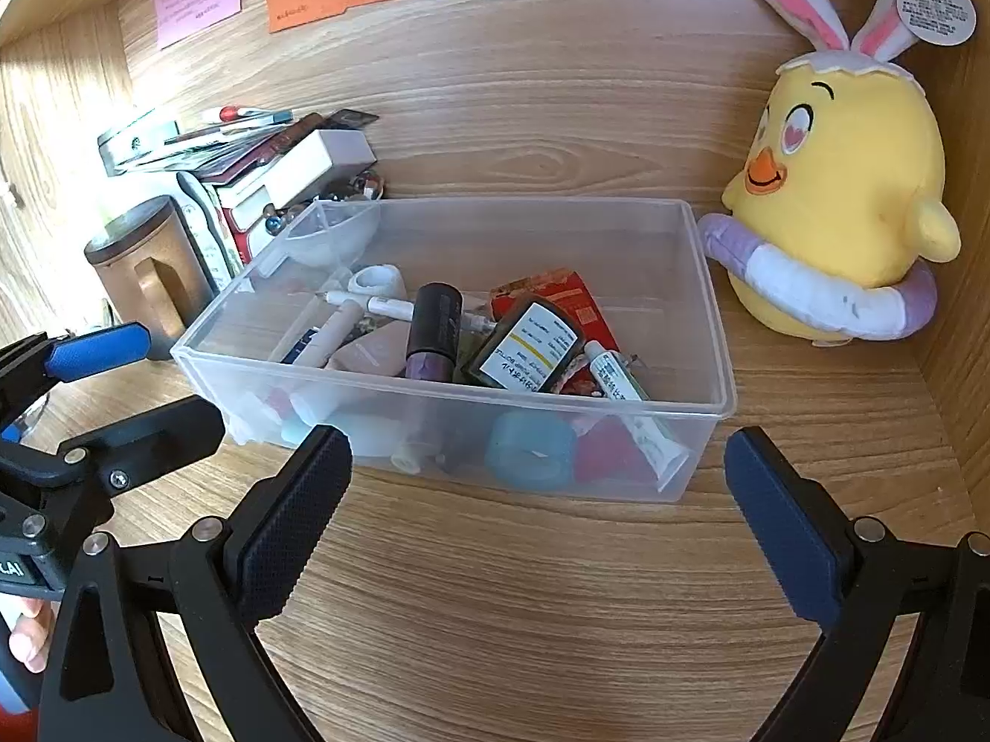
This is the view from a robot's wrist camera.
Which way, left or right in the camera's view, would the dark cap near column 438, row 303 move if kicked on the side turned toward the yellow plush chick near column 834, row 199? left
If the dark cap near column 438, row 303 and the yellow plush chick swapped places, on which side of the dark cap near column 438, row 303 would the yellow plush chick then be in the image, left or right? left
